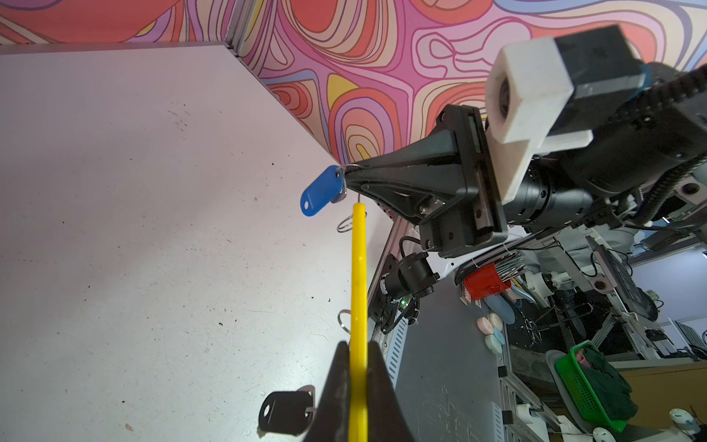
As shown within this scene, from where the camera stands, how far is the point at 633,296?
57.8cm

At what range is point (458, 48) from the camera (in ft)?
1.929

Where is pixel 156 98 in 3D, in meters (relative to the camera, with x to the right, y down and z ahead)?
(-0.399, -0.222, 0.495)

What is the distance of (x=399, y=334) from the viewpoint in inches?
23.01

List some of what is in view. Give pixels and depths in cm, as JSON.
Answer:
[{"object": "black-tagged key", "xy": [284, 413], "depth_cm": 34.3}, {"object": "blue-tagged key", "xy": [319, 192], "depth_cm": 18.2}]

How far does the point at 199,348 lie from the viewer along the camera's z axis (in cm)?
34.5

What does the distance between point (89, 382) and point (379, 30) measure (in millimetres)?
792

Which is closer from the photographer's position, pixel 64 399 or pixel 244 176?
pixel 64 399

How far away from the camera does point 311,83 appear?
758mm

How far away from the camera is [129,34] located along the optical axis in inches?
20.88

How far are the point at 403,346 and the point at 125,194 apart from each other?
0.593 metres

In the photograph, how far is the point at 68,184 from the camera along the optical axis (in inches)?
13.53

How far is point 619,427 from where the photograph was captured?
90.2 cm

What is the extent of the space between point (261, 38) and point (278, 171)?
43.2cm

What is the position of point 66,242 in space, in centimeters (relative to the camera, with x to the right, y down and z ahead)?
(-36.8, 3.1, 31.5)

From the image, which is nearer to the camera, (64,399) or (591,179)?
(591,179)

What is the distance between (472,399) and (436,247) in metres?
0.637

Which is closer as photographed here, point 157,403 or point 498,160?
point 498,160
